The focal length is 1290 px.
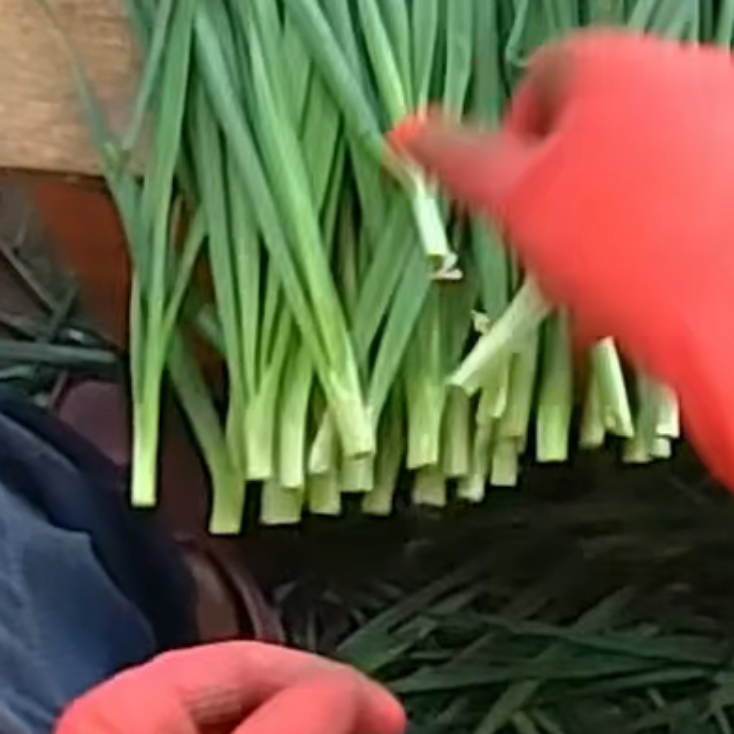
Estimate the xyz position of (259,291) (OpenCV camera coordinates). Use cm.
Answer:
(-3.2, -2.3, 38.4)

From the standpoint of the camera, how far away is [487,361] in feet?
1.245

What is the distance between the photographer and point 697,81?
0.973 feet

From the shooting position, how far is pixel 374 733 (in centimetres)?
34.7

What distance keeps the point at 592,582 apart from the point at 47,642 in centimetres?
38.8

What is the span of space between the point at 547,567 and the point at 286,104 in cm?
39.0

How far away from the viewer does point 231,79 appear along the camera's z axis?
1.304 feet

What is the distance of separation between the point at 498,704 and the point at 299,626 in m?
0.117

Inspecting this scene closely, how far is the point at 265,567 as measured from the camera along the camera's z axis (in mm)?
742

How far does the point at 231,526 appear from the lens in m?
0.405

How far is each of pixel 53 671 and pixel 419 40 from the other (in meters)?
0.221

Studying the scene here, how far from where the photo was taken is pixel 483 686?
2.329 ft

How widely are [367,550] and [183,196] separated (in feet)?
1.220

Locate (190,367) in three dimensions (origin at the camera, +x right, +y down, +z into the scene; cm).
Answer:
(-5.4, -0.1, 39.9)

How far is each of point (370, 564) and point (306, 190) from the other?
0.388 meters

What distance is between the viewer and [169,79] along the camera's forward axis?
0.396 m

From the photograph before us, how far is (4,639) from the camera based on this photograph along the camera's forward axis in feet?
1.237

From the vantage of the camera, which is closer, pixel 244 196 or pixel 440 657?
pixel 244 196

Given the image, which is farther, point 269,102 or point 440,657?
point 440,657

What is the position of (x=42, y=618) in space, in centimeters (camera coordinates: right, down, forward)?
(-9.5, 7.2, 39.1)
